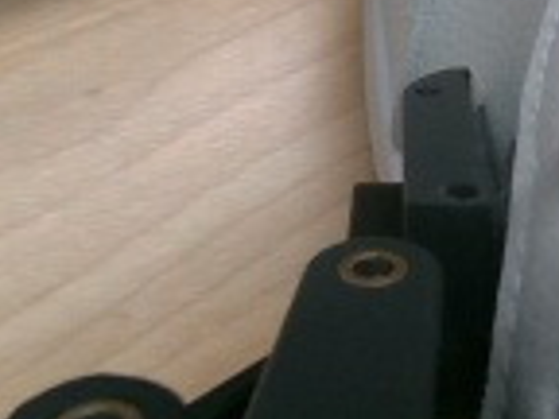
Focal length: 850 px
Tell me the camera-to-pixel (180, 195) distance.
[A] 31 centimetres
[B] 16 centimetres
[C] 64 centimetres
B
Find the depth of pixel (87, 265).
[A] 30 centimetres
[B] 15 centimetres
B
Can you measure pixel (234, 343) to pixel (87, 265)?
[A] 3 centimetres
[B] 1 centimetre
A
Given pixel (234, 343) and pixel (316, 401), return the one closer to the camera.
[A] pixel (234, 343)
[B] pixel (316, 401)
B
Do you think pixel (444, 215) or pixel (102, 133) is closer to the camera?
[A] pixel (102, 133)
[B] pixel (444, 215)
B
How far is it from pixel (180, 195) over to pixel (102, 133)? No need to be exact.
2 centimetres
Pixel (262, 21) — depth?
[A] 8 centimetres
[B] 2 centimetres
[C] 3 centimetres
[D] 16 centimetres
D
